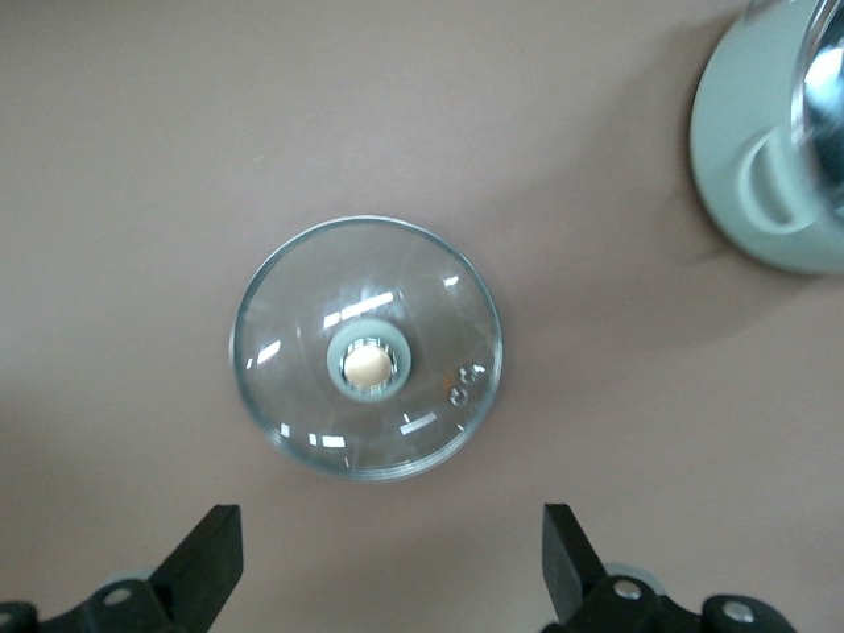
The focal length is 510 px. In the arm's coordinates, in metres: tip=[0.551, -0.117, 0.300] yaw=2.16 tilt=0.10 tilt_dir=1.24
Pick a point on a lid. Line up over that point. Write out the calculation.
Lid: pixel (367, 346)
Spot straight below the gripper: (394, 342)
Offset right in the picture ≈ -0.022 m
Offset up in the picture ≈ 0.001 m
Picture right, in the arm's axes = (cos(yaw), sin(yaw)) = (cos(2.16), sin(2.16)) = (-0.556, 0.831)
Picture up, in the arm's axes = (-sin(yaw), cos(yaw)) = (-0.831, -0.556)
Move = offset right * picture right + offset up * picture up = -0.022 * (-0.556, 0.831) + 0.001 * (-0.831, -0.556) = (0.011, -0.019) m
New position = tip + move = (0.551, -0.117) + (0.011, -0.019) = (0.562, -0.136) m
Length of the move = sqrt(0.011^2 + (-0.019)^2) = 0.022 m
Lined up already (within 0.02 m)? 0.022 >= 0.02, so no
